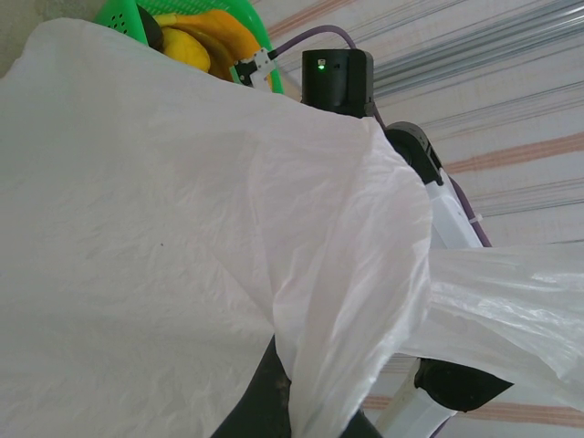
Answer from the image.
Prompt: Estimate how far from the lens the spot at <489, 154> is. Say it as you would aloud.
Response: seven hundred seventy-four millimetres

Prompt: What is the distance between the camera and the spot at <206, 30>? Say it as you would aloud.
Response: four hundred twenty-three millimetres

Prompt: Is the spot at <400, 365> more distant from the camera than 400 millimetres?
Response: yes

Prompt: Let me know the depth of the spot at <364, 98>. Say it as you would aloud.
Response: three hundred thirty-eight millimetres

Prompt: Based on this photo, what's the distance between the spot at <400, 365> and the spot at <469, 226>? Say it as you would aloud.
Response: five hundred ninety-five millimetres

